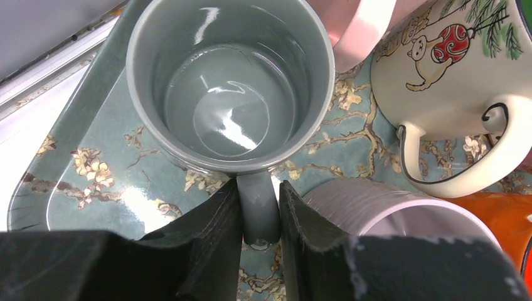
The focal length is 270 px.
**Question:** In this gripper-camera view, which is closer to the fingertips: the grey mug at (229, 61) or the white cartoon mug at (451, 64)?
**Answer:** grey mug

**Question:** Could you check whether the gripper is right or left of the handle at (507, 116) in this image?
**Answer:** left

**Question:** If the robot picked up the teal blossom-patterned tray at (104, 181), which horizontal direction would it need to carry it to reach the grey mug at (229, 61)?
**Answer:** right

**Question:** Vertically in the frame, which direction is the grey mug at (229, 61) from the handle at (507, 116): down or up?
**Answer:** up

